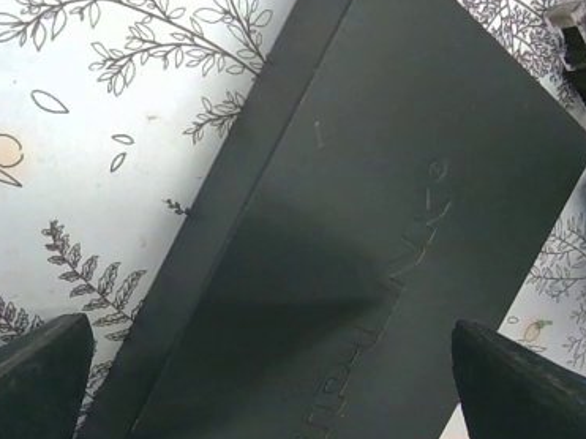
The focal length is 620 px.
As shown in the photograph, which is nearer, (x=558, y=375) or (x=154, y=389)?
(x=558, y=375)

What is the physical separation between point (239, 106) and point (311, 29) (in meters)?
0.026

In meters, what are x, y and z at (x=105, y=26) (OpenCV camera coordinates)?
(-0.041, -0.042, 0.136)

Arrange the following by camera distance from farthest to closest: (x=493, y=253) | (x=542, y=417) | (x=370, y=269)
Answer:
(x=493, y=253), (x=370, y=269), (x=542, y=417)

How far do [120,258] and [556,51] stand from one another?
0.510 ft

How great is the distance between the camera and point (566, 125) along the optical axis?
0.182m

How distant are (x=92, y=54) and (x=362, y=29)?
0.060m

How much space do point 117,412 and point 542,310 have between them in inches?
6.69

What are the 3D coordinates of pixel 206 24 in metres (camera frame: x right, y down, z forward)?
(-0.020, -0.046, 0.147)

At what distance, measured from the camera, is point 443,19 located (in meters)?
0.150

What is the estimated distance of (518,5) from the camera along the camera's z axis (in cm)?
19.5

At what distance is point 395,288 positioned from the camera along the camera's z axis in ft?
0.539

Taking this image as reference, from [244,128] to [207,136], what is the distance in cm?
1.0

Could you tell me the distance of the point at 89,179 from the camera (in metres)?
0.142

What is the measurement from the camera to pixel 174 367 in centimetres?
13.7

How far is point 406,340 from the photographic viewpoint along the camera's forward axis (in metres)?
0.171

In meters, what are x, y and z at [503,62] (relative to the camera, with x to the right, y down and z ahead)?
(0.054, -0.040, 0.163)

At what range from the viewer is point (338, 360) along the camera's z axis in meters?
0.160

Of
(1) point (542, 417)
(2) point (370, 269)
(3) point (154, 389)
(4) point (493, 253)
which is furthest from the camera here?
(4) point (493, 253)

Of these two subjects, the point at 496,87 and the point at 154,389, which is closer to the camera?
the point at 154,389

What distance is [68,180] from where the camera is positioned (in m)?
0.140

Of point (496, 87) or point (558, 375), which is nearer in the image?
point (558, 375)

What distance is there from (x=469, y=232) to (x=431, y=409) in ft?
0.181
